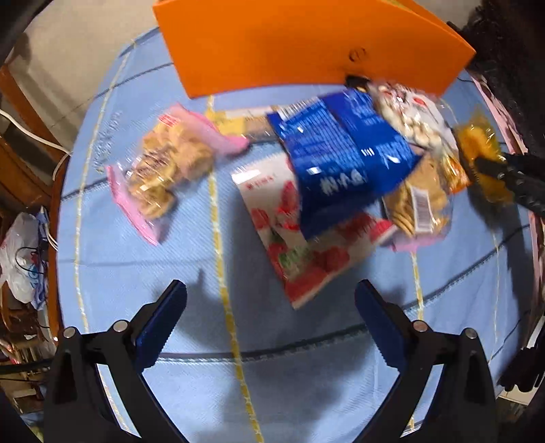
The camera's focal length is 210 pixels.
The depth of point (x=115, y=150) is 159mm.
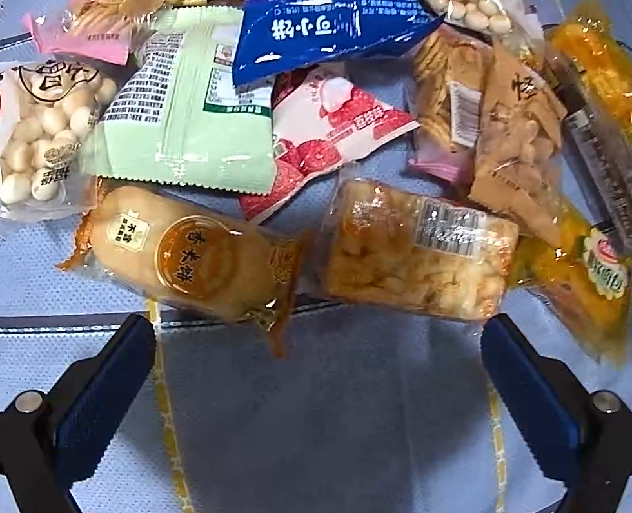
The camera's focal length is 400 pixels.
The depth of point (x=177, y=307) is 156mm.
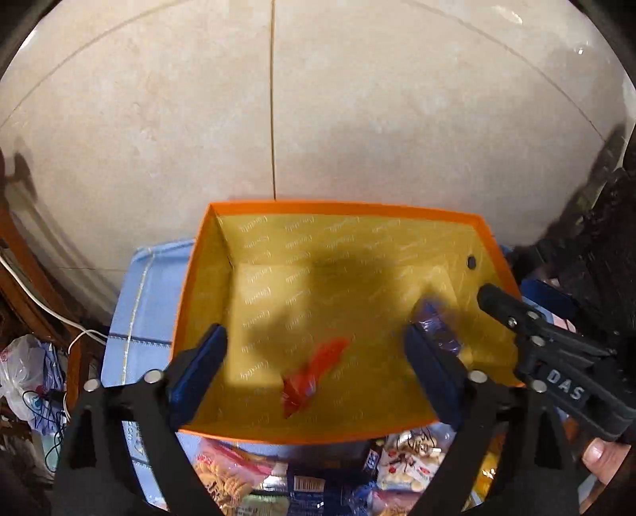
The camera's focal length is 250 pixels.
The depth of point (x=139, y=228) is 288mm.
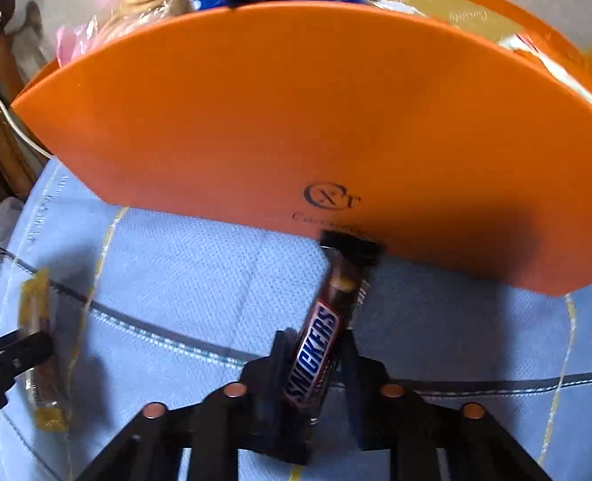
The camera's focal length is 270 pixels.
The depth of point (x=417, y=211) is 95mm.
